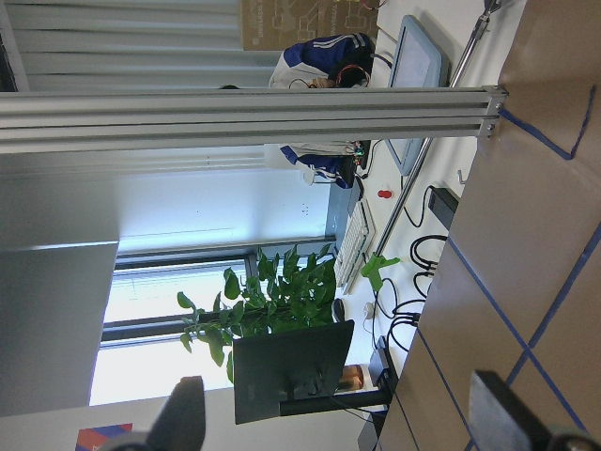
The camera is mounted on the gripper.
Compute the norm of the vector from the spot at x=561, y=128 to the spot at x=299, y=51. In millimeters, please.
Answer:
Somewhere around 1232 mm.
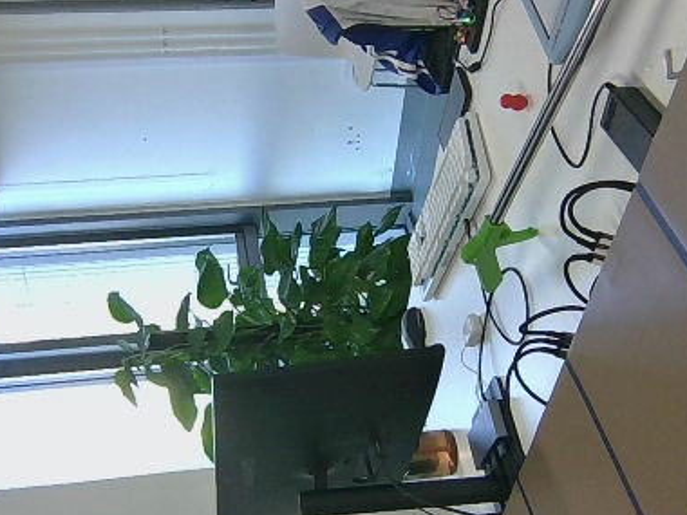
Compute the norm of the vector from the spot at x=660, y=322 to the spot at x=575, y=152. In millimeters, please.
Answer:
Somewhere around 338 mm.
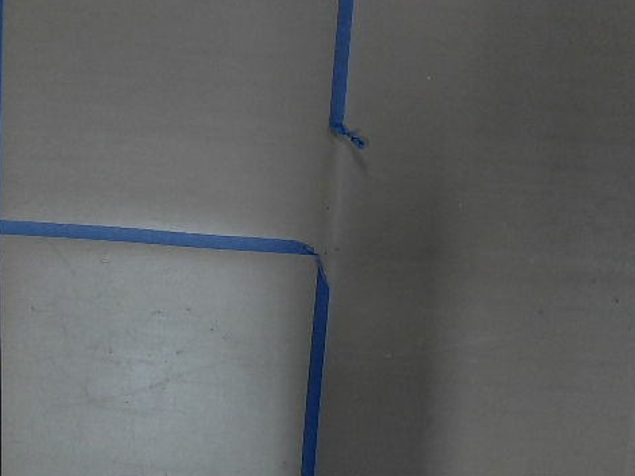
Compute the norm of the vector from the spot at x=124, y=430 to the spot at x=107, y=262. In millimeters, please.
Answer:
Somewhere around 127 mm.
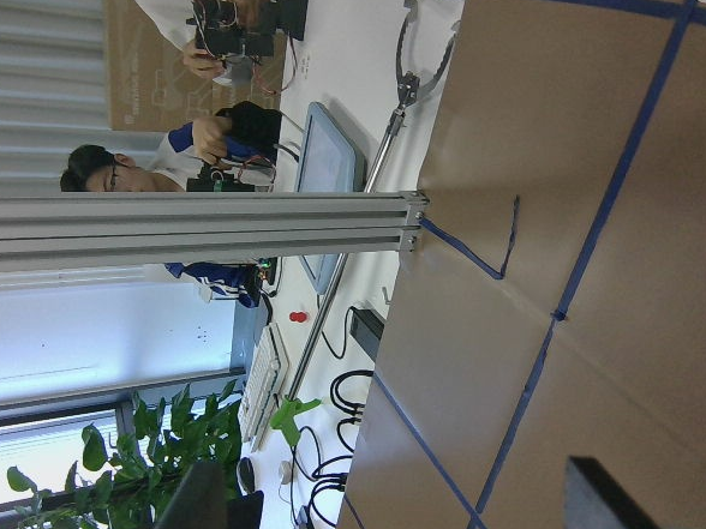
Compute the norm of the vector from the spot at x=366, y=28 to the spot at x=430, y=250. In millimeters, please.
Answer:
Somewhere around 439 mm.
